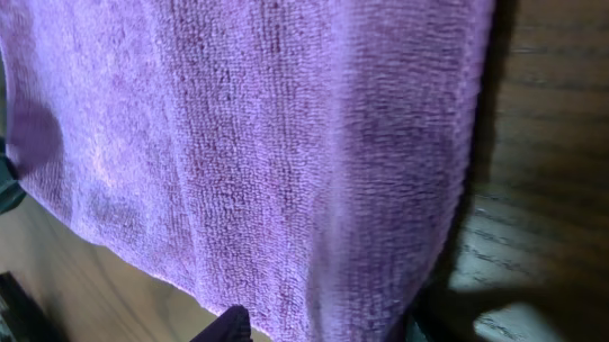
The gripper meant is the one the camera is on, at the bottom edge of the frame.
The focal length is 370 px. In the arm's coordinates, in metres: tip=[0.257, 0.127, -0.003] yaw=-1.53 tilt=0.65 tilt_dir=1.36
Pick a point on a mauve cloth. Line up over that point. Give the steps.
Mauve cloth: at (239, 131)
Spot straight below the gripper: (339, 324)
Error right in the picture ≈ -0.047 m
Error up in the picture ≈ 0.049 m
Picture right, in the arm's axes = (cos(yaw), sin(yaw)) = (cos(-1.53), sin(-1.53)) = (0.041, -0.999)
Picture up, in the arm's axes = (-sin(yaw), cos(yaw)) = (0.999, 0.041)
Move = error right * picture right + error up * picture up = -0.047 * (0.041, -0.999) + 0.049 * (0.999, 0.041) = (0.047, 0.049) m
New position = tip + move = (0.257, 0.127) + (0.047, 0.049) = (0.304, 0.176) m
Length of the move = sqrt(0.047^2 + 0.049^2) = 0.068 m
Lined up before the move (within 0.02 m)? 0.068 >= 0.02, so no
